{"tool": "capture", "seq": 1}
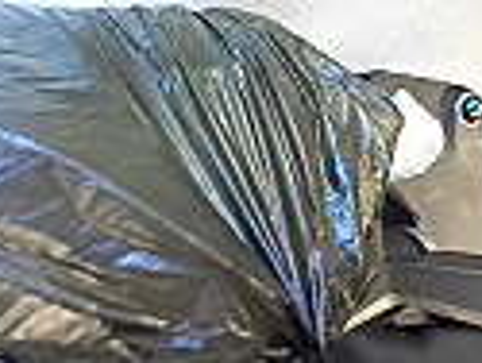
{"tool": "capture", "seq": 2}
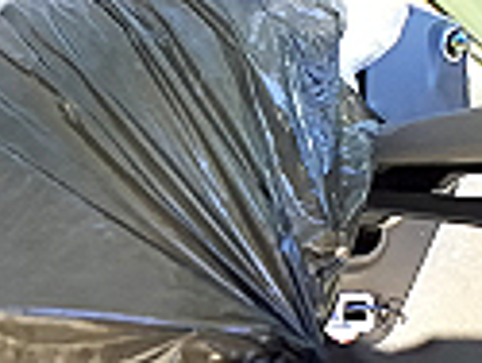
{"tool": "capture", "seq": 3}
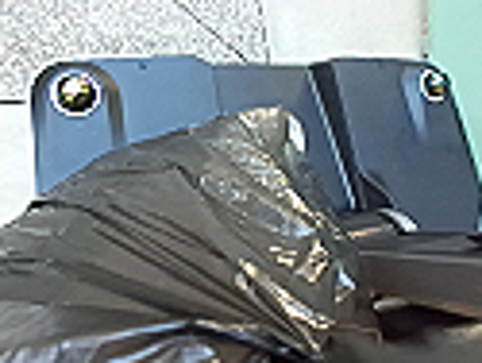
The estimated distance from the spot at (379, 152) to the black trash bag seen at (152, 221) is 0.459 meters.
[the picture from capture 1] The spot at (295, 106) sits 0.163 meters from the camera.
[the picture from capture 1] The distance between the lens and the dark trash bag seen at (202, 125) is 0.145 meters.
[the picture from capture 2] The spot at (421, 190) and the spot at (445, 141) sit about 0.038 meters from each other.
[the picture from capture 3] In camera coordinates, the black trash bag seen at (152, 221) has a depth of 0.148 meters.
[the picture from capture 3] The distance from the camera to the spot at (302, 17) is 0.861 meters.
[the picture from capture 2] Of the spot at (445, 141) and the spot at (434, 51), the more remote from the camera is the spot at (434, 51).
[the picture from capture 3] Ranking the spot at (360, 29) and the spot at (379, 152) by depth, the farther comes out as the spot at (360, 29).
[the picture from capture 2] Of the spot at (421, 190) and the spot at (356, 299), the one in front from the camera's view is the spot at (421, 190).
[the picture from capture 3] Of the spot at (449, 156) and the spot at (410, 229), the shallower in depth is the spot at (410, 229).
